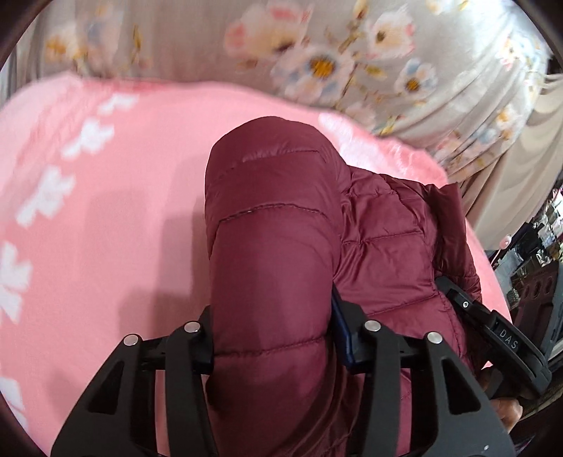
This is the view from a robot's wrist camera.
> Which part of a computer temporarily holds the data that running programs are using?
The RAM
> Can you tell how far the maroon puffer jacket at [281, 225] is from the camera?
3.7 in
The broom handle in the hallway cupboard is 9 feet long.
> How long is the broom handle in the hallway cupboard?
9 feet
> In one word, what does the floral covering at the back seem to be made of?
Fabric
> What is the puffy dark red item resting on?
Pink fabric with white shapes
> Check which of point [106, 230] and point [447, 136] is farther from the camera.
point [447, 136]
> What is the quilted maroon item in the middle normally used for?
It is normally worn to keep a person warm.
